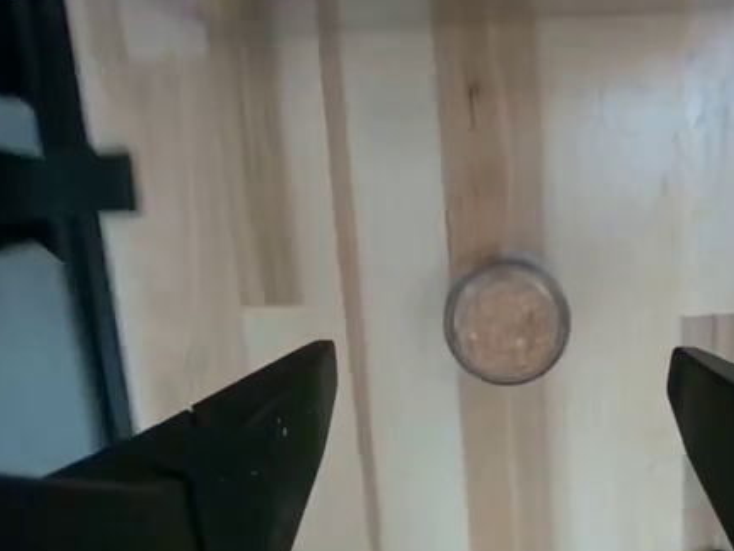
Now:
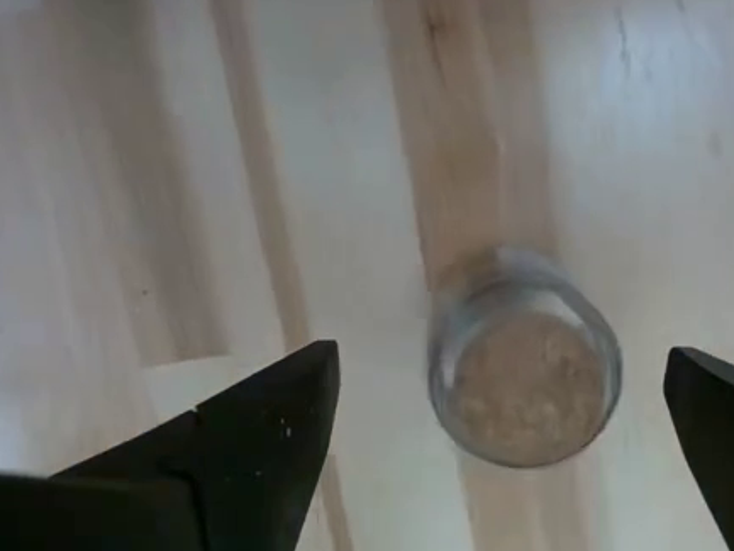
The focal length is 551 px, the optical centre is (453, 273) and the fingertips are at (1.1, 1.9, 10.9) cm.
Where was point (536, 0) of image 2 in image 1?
[544, 77]
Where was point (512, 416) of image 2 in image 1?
[496, 344]
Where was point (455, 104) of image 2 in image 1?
[481, 143]
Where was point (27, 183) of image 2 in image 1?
[181, 174]
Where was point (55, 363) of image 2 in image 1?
[181, 303]
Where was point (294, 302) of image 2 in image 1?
[351, 271]
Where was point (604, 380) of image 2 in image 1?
[556, 329]
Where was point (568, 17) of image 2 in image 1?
[566, 90]
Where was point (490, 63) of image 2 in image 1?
[507, 116]
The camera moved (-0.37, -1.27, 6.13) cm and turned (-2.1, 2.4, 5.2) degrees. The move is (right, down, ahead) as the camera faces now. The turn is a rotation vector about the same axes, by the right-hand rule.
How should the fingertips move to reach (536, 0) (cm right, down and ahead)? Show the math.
Same point in image 1: (544, 77)
Lens distortion: small
Corrected for the turn = (544, 77) rotated by (2.1, -2.4, -5.2) degrees = (502, 49)
Parallax in y = 49 - 0 = 49 px
Pixels from centre = 49 - 273 = -224 px
Depth = (focal length · move down - pixels from centre · move ahead) / parallax = (551 · (-1.27) - (-224) · 6.13) / 49 = (-699.77 - (-1373.12)) / 49 = 673.35 / 49 = 13.7 cm
Right of the camera = (x - centre x) · depth / focal length = (536 - 453) · 13.7 / 551 = 2.1 cm
Down from the camera = (y - centre y) · depth / focal length = (0 - 273) · 13.7 / 551 = -6.8 cm
From the fingertips = (right, down, depth) - fingertips = (2.1, -6.8, 13.7) - (1.1, 1.9, 10.9) = (1.0, -8.7, 2.8) cm
Between the fingers? no
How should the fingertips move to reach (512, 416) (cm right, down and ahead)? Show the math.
Same point in image 1: (496, 344)
Lens distortion: small
Corrected for the turn = (496, 344) rotated by (2.1, -2.4, -5.2) degrees = (478, 320)
Parallax in y = 320 - 416 = -96 px
Pixels from centre = 320 - 273 = 47 px
Depth = (focal length · move down - pixels from centre · move ahead) / parallax = (551 · (-1.27) - 47 · 6.13) / (-96) = (-699.77 - 288.11) / (-96) = -987.88 / (-96) = 10.3 cm
Right of the camera = (x - centre x) · depth / focal length = (512 - 453) · 10.3 / 551 = 1.1 cm
Down from the camera = (y - centre y) · depth / focal length = (416 - 273) · 10.3 / 551 = 2.7 cm
From the fingertips = (right, down, depth) - fingertips = (1.1, 2.7, 10.3) - (1.1, 1.9, 10.9) = (0.0, 0.8, -0.6) cm
Between the fingers? yes
